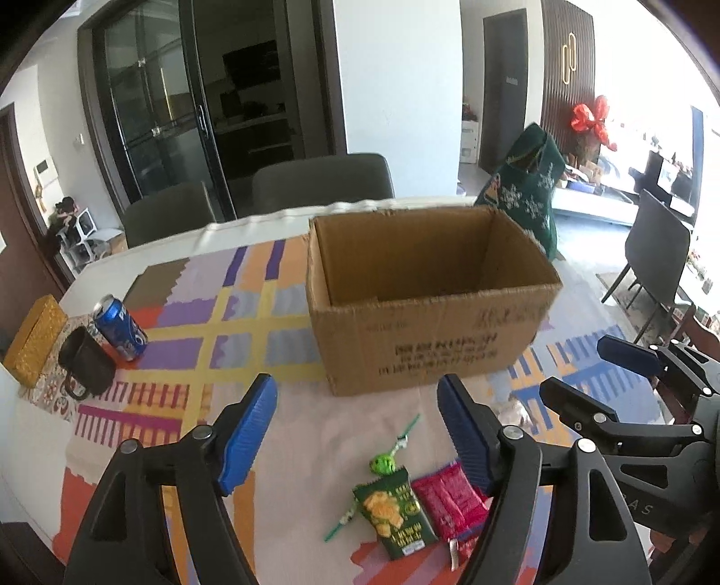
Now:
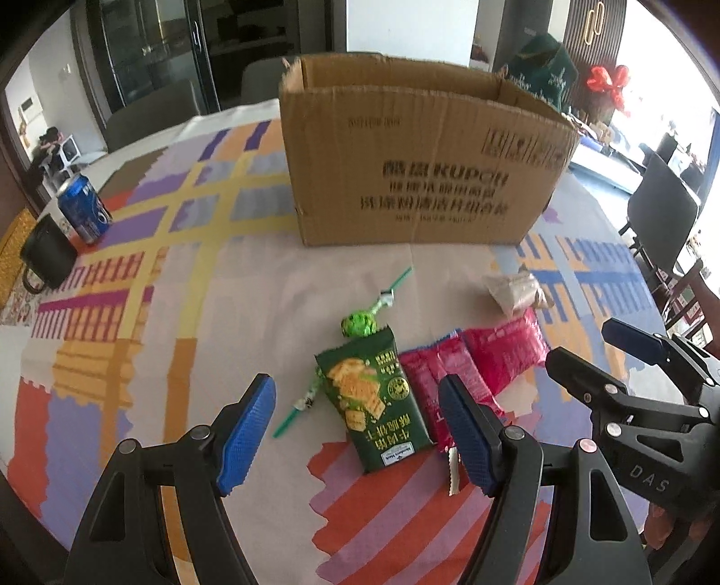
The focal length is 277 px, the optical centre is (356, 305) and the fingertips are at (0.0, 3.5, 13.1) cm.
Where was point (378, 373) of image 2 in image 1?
[397, 499]
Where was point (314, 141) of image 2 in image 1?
[340, 343]
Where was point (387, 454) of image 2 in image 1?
[406, 548]
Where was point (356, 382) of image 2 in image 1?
[382, 507]
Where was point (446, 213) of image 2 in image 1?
[447, 366]
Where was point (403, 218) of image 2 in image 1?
[413, 374]
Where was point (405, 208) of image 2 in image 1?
[414, 369]
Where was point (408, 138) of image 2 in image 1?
[414, 331]
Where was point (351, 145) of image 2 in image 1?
[369, 341]
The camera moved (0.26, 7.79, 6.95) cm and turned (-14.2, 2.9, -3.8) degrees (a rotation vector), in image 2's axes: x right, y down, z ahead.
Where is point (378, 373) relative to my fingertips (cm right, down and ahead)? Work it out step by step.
Match in image 1: (397, 499)
Lens distortion: too large to triangulate
Depth ≈ 16.8 cm
Right of the camera = (x - centre x) · depth / focal length = (378 - 356) · 16.8 / 277 = 1.3 cm
Down from the camera = (y - centre y) · depth / focal length = (373 - 305) · 16.8 / 277 = 4.1 cm
From the fingertips = (right, down, depth) - fingertips = (1.3, 4.1, 16.8) - (0.0, 3.5, 13.1) = (1.3, 0.6, 3.7) cm
Is that point where the fingertips would close? no
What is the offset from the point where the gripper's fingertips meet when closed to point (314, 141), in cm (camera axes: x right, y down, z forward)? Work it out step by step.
Match in image 1: (340, 343)
Lens distortion: too large to triangulate
Depth ≈ 15.4 cm
Right of the camera ≈ -2.7 cm
Down from the camera ≈ -10.5 cm
From the fingertips = (right, down, depth) - fingertips = (-2.7, -10.5, 15.4) - (0.0, 3.5, 13.1) = (-2.7, -14.0, 2.3) cm
Is that point where the fingertips would close? no
